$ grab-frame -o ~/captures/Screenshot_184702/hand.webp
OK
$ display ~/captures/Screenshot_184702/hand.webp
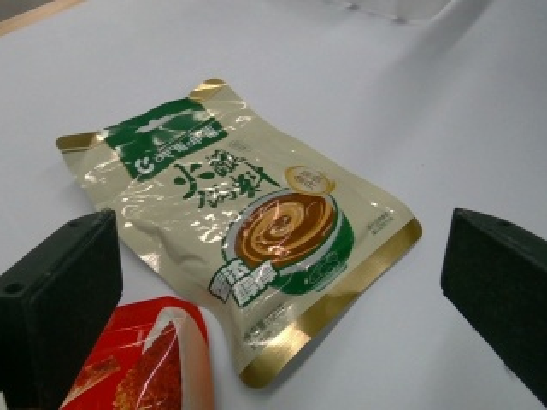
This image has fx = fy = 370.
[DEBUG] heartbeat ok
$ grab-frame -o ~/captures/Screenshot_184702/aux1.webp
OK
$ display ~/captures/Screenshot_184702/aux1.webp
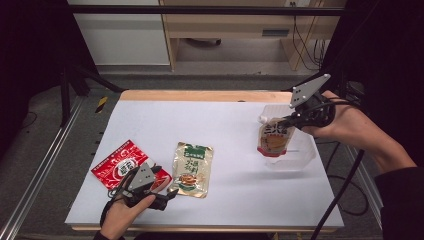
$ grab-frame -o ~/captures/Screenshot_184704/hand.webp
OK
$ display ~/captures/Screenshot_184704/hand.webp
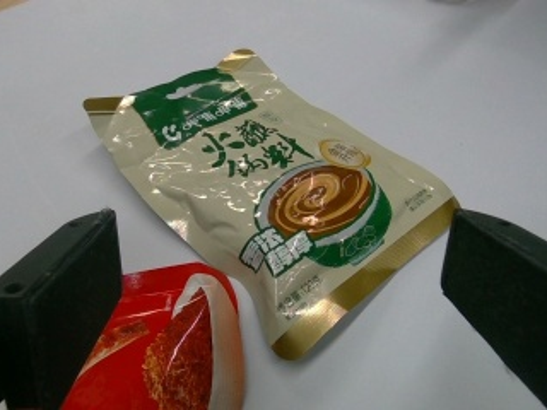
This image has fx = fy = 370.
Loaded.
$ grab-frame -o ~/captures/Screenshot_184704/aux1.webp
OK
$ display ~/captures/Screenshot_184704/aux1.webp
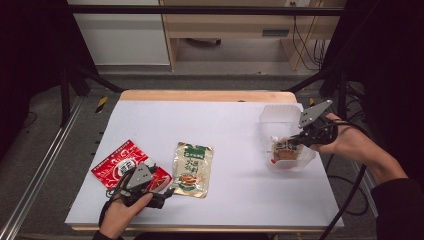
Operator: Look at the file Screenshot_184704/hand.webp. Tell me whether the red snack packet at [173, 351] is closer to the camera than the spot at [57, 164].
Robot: Yes.
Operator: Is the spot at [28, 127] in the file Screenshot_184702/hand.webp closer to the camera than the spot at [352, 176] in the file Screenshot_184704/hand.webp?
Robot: No.
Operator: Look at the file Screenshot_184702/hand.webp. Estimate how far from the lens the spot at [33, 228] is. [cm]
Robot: 20.2
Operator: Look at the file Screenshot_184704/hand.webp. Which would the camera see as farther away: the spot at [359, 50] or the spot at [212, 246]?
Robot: spot at [359, 50]
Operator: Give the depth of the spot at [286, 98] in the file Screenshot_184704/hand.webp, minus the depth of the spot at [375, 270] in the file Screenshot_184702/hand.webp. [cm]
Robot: 6.4
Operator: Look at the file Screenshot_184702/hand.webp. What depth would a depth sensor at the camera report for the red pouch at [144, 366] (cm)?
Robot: 14.2
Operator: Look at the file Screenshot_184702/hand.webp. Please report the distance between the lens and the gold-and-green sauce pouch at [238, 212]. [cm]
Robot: 19.4
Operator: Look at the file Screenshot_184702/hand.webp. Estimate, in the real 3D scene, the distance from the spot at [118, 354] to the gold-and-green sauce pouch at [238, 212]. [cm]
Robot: 8.7
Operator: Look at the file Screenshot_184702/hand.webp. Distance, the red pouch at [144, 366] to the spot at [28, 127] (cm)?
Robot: 21.3
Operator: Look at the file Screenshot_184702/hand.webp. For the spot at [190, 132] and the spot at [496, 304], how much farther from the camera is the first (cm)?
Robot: 16.5
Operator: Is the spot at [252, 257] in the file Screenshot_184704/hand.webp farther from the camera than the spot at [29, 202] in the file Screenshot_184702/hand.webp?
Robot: No.
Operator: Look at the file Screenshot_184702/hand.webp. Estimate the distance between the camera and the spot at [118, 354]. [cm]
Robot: 14.5
